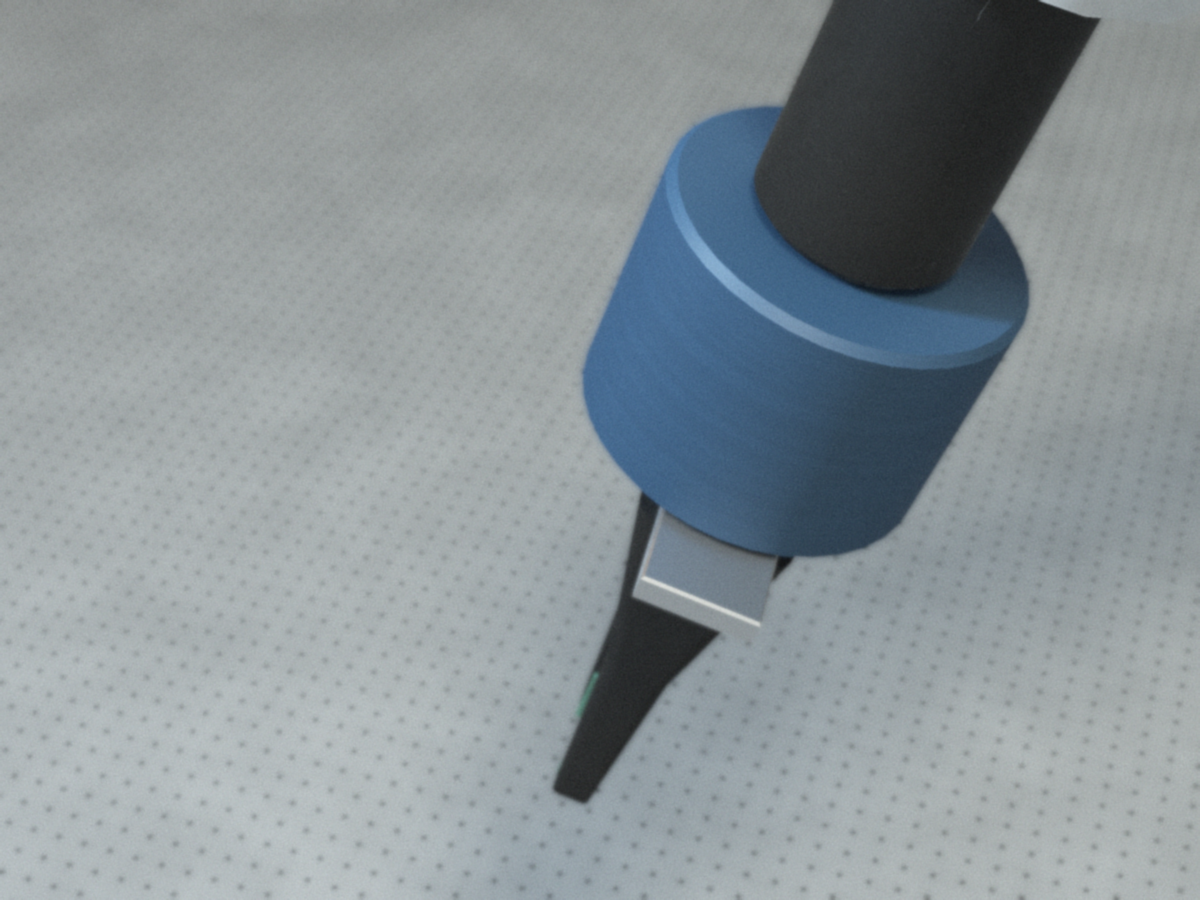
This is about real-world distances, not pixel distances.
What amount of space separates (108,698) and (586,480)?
11.58 inches

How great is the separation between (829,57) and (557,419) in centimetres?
85.8

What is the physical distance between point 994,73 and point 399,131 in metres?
1.179

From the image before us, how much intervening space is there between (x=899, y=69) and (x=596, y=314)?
95.6 cm

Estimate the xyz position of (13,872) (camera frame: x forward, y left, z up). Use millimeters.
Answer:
(920, 267, -192)

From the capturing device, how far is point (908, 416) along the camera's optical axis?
0.357 m

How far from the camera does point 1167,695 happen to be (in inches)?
39.68

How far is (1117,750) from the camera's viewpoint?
3.209ft

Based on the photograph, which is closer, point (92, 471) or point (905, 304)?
point (905, 304)

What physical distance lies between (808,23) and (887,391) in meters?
1.304

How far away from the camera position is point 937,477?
45.16 inches

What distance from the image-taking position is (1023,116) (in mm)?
332

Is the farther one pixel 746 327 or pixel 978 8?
pixel 746 327

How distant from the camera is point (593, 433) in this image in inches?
46.49

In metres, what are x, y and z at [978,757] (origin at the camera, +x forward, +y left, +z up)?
(0.975, -0.182, -0.148)

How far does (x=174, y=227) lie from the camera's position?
1.365 m

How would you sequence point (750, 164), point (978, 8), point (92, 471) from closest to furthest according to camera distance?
point (978, 8) → point (750, 164) → point (92, 471)

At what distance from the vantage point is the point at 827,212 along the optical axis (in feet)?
1.136

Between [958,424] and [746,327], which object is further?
[958,424]

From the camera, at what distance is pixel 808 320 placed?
1.131ft

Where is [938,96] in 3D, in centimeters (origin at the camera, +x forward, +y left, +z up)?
(32.6, -5.4, 5.7)

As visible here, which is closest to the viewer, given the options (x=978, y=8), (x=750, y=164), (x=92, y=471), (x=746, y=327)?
(x=978, y=8)

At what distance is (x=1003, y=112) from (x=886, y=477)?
7.4 centimetres
